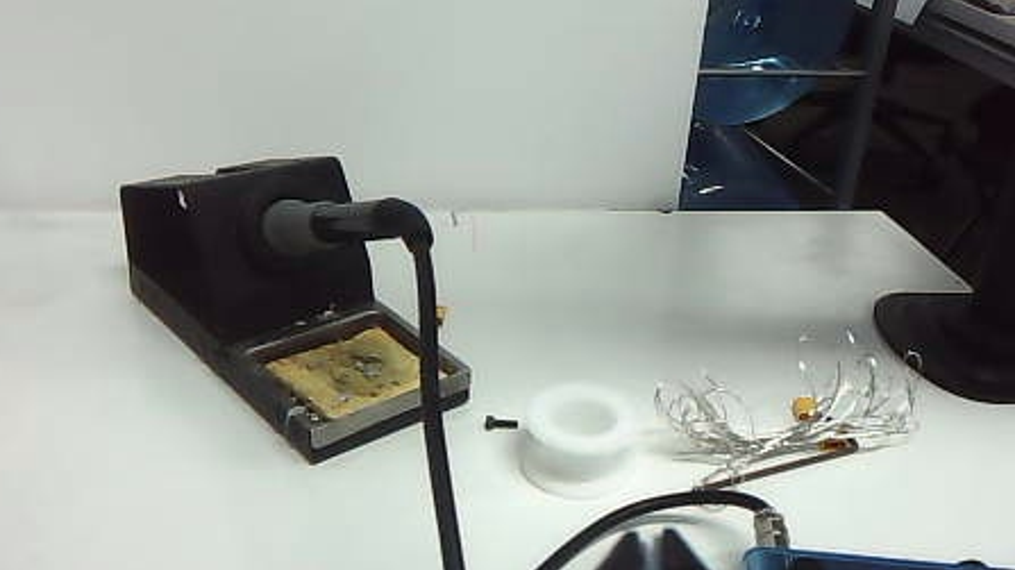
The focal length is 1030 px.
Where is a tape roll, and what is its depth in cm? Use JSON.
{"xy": [580, 434], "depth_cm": 40.2}
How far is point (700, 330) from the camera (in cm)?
52.3
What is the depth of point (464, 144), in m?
0.640
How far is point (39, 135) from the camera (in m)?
0.573
